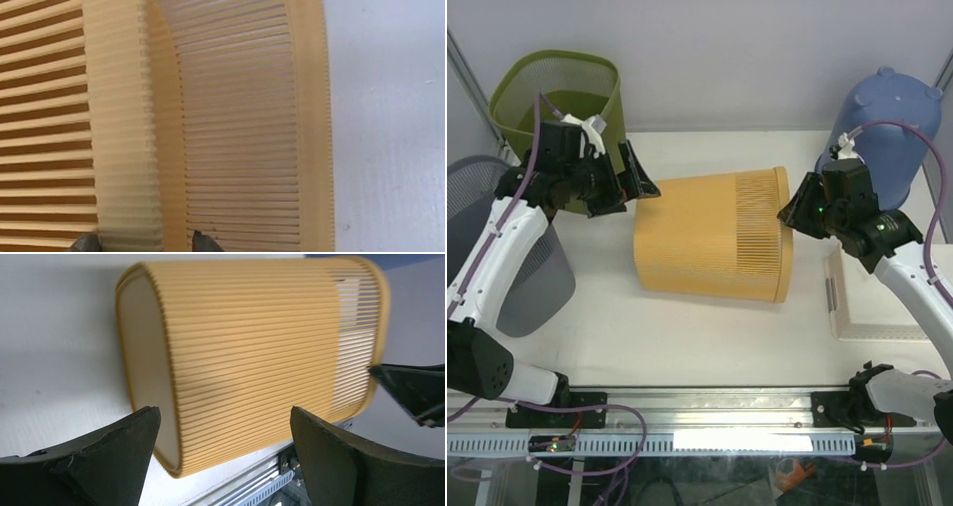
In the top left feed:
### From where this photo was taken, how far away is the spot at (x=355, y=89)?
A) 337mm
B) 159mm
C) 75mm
A

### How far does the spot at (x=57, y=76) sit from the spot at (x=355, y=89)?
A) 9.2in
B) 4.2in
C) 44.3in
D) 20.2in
A

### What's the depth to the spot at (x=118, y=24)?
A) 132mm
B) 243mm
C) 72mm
A

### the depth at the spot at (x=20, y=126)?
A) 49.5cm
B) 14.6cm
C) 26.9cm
B

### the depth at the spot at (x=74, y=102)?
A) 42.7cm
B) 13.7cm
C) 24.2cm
B

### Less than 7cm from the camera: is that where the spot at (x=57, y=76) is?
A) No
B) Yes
A

